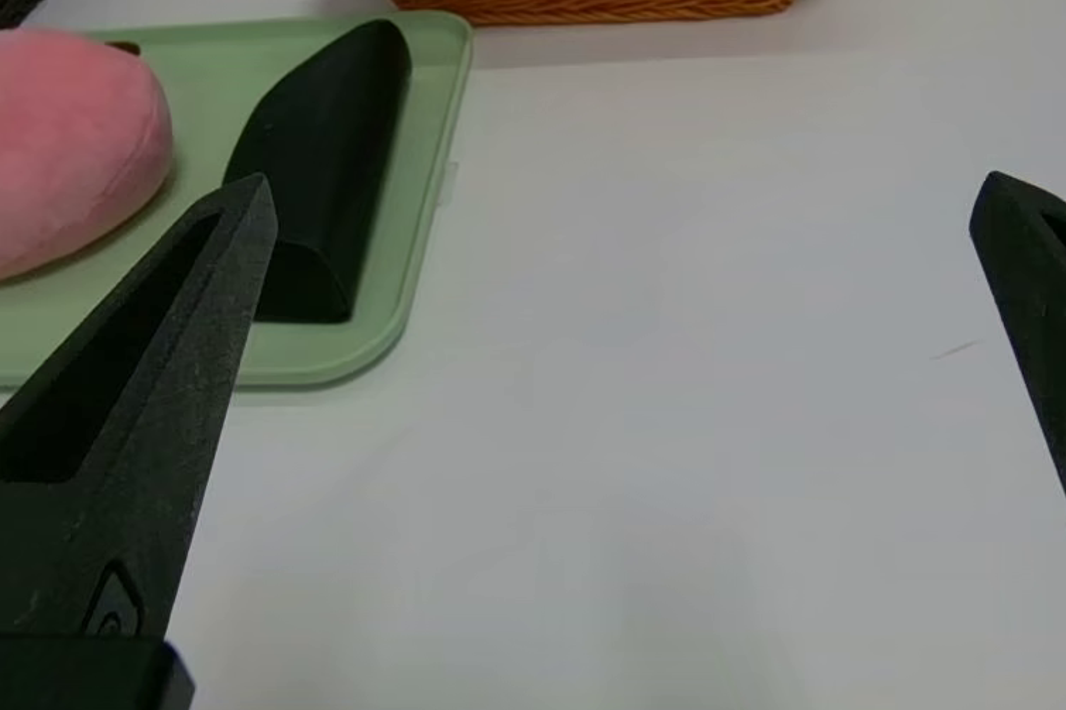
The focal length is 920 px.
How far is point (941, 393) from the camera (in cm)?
29.9
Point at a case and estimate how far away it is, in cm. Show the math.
Position in the image: (324, 160)
Endpoints: (235, 149), (382, 185)
Span in pixels = √((382 − 235)² + (185 − 149)²) = 151 px
True span ≈ 6.6 cm
Distance from the camera = focal length × true span ÷ span in pixels = 920 × 6.6 ÷ 151 = 40.2 cm
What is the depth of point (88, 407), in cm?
8.3
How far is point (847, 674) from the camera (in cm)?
23.7
